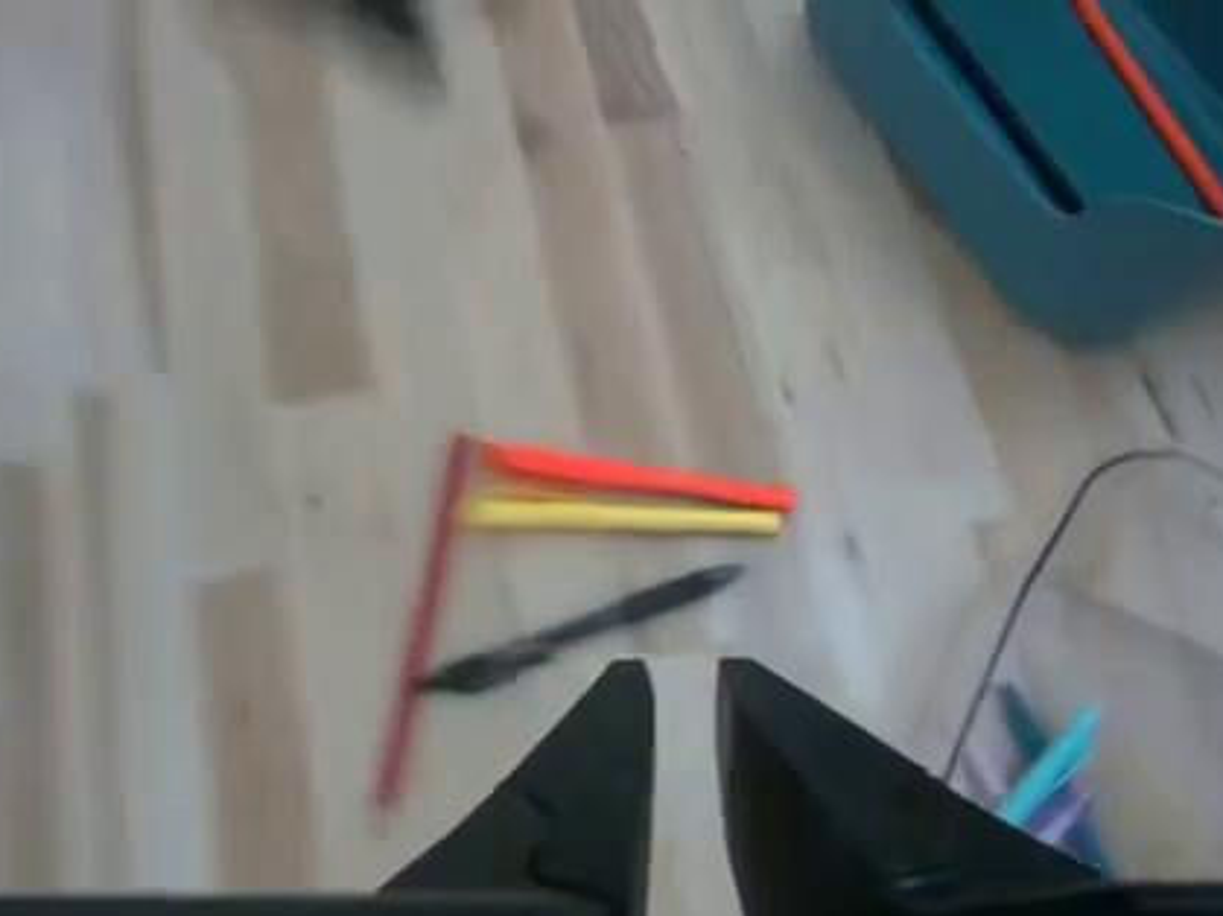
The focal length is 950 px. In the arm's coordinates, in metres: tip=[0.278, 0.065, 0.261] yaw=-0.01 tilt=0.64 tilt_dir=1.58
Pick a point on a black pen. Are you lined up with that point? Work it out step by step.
Black pen: pixel (573, 625)
Where the gripper would land if it went straight down: (624, 775)
Error right in the picture ≈ -0.021 m
Error up in the picture ≈ 0.061 m
Picture right, in the arm's axes = (cos(yaw), sin(yaw)) = (cos(-0.01), sin(-0.01)) = (1.000, -0.010)
Picture up, in the arm's axes = (-sin(yaw), cos(yaw)) = (0.010, 1.000)
Move = error right × picture right + error up × picture up = -0.021 × (1.000, -0.010) + 0.061 × (0.010, 1.000) = (-0.020, 0.061) m
New position = tip + move = (0.278, 0.065) + (-0.020, 0.061) = (0.258, 0.126) m
Distance to move = √((-0.020)² + 0.061²) = 0.064 m
Lined up (within 0.02 m)? 0.064 ≥ 0.02, so no
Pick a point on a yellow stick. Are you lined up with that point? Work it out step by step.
Yellow stick: pixel (617, 517)
Where the gripper would land if it went straight down: (624, 775)
Error right in the picture ≈ -0.003 m
Error up in the picture ≈ 0.107 m
Picture right, in the arm's axes = (cos(yaw), sin(yaw)) = (cos(-0.01), sin(-0.01)) = (1.000, -0.010)
Picture up, in the arm's axes = (-sin(yaw), cos(yaw)) = (0.010, 1.000)
Move = error right × picture right + error up × picture up = -0.003 × (1.000, -0.010) + 0.107 × (0.010, 1.000) = (-0.002, 0.107) m
New position = tip + move = (0.278, 0.065) + (-0.002, 0.107) = (0.276, 0.172) m
Distance to move = √((-0.002)² + 0.107²) = 0.107 m
Lined up (within 0.02 m)? 0.107 ≥ 0.02, so no
